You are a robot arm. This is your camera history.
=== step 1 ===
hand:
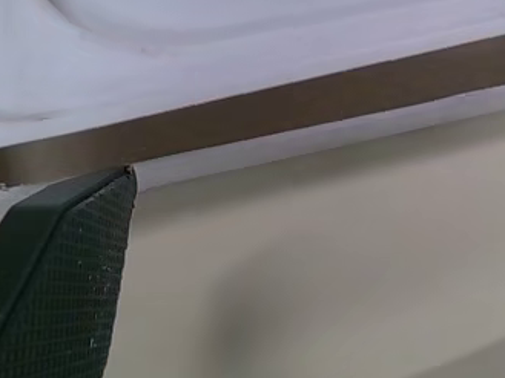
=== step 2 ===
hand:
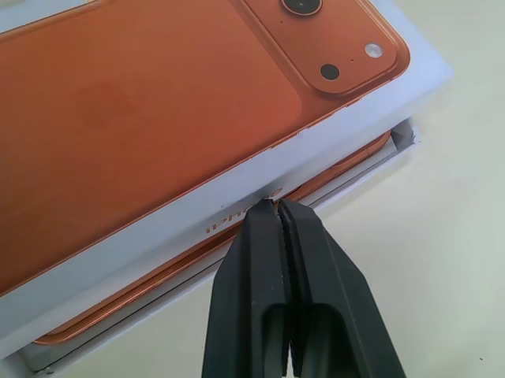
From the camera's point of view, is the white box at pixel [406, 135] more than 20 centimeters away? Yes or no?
No.
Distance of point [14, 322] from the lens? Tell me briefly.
7.7 centimeters, roughly.
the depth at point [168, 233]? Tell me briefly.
8.3 centimeters or so.
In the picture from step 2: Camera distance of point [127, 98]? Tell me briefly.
Close to 9.4 centimeters.
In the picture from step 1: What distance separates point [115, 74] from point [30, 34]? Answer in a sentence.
That's roughly 2.0 centimeters.
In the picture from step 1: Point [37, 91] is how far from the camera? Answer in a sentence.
That's 12.0 centimeters.
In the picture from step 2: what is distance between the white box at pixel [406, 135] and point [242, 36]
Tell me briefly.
Close to 8.5 centimeters.
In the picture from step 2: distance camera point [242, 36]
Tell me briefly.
10.4 centimeters.
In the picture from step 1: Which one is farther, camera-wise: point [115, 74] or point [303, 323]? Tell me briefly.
point [303, 323]
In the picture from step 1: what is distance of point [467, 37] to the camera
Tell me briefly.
13.3 centimeters.
